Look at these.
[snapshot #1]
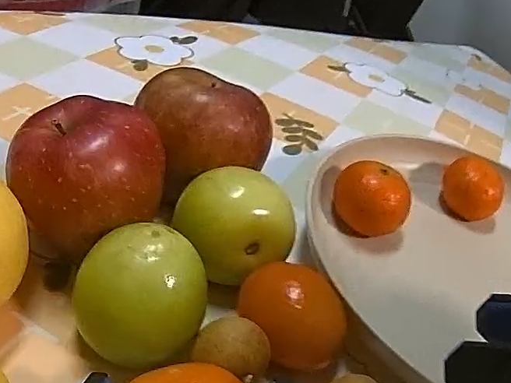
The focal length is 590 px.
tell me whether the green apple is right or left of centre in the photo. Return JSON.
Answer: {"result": "left"}
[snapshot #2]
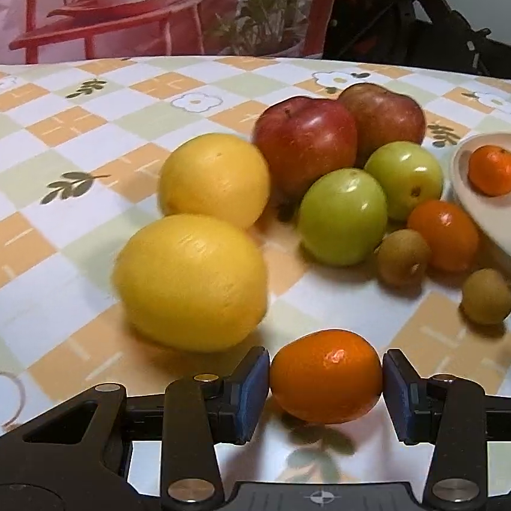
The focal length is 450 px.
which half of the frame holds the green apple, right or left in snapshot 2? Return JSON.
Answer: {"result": "right"}
